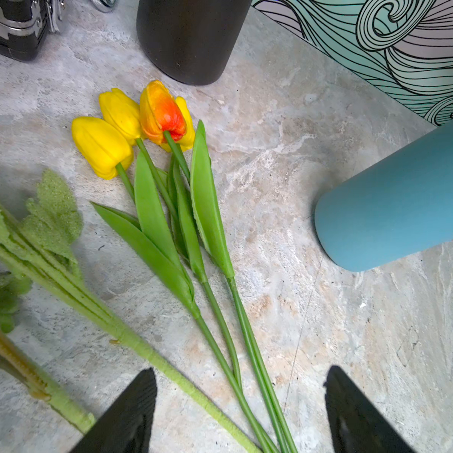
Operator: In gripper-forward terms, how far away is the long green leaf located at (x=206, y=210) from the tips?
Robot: Still 5.2 in.
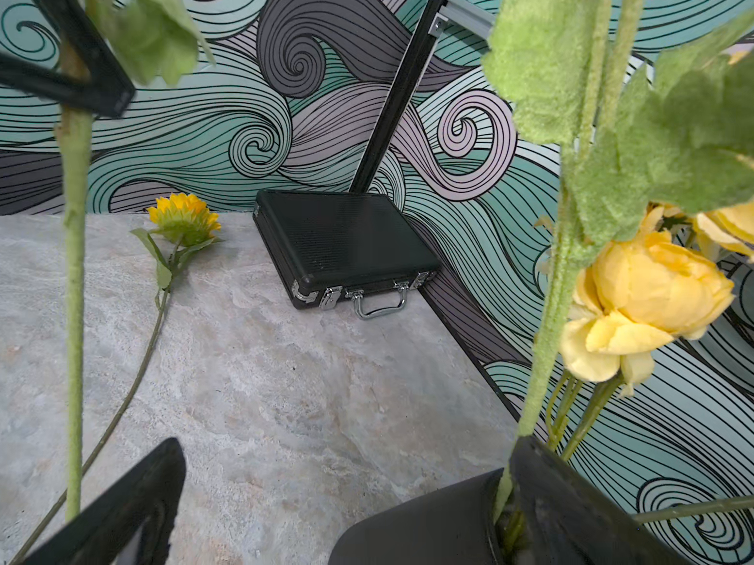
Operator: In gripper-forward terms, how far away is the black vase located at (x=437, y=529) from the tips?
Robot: Still 1.8 in.
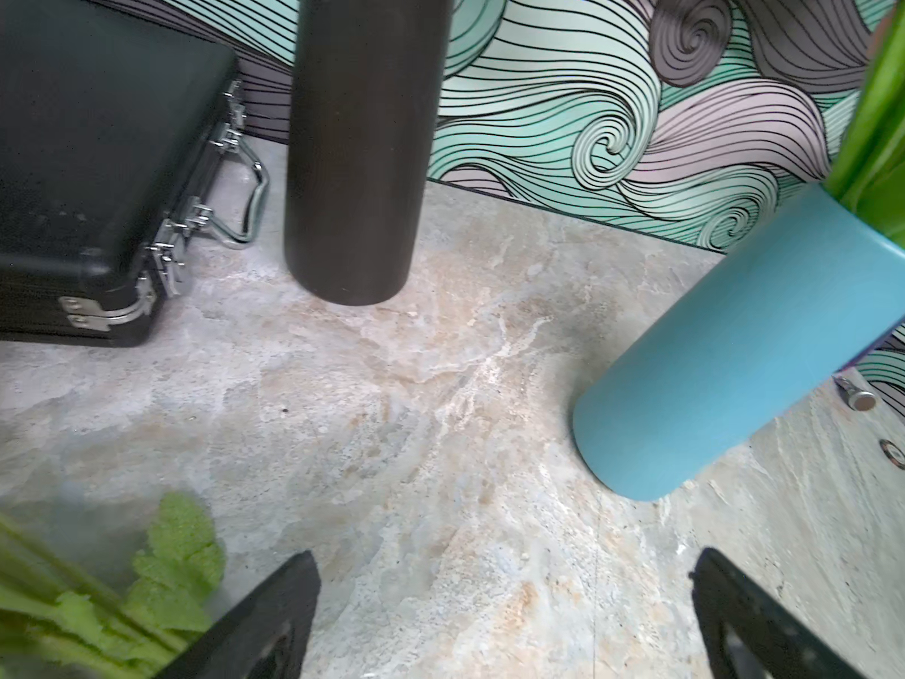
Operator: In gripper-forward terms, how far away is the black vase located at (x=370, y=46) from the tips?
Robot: Still 7.2 in.
